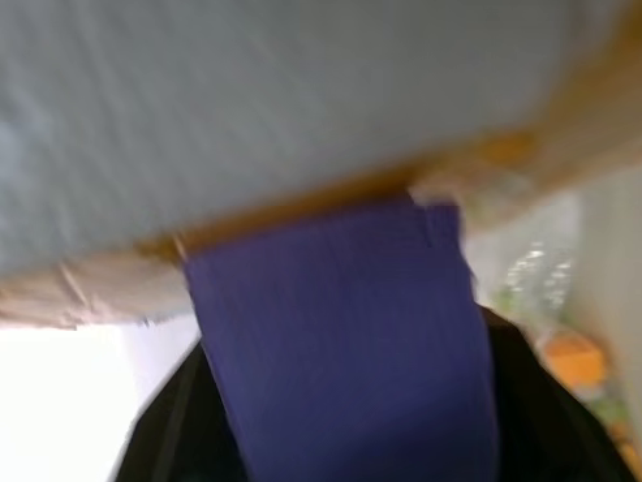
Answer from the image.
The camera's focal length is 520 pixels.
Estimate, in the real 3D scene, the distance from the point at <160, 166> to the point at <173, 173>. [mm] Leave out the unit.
2
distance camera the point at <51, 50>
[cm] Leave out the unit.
4.9
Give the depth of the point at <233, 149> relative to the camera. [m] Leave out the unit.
0.065
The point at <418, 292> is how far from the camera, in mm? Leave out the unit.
62
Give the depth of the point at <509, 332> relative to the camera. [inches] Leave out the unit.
3.0
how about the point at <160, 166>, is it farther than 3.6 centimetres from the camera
Yes.
